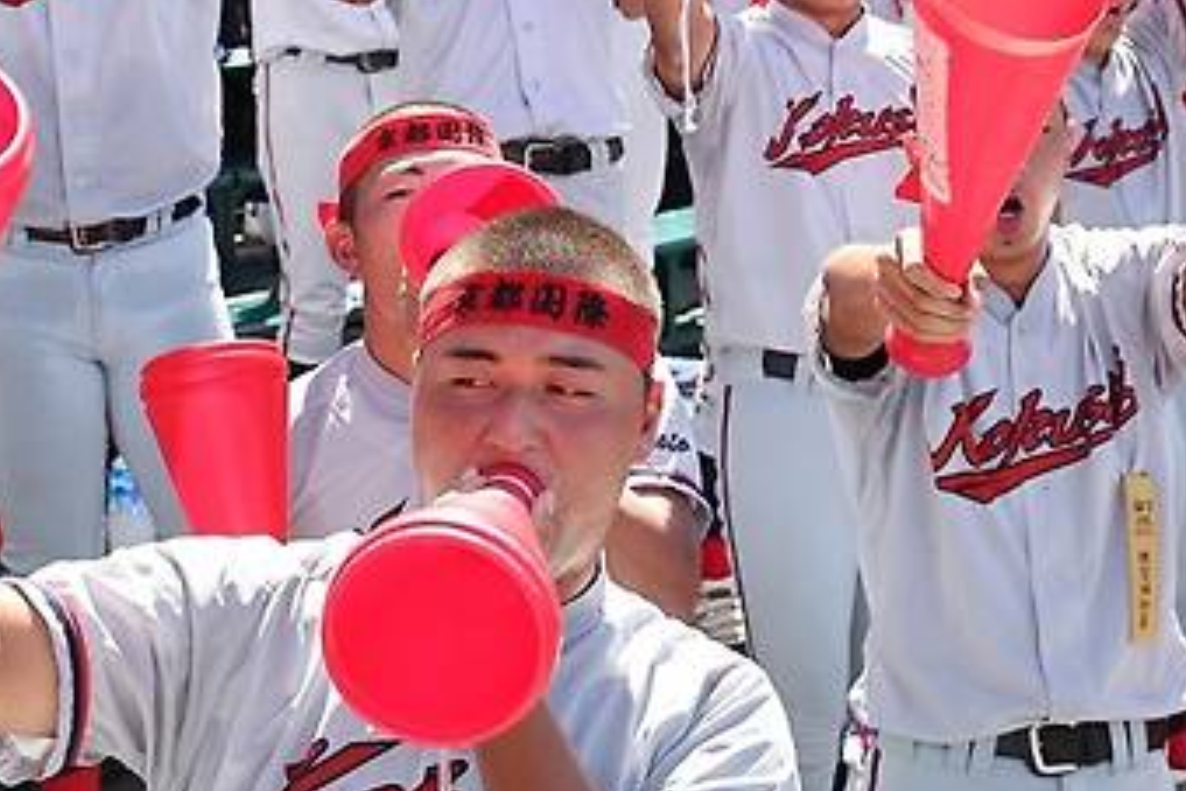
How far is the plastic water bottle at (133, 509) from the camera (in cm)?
469.5
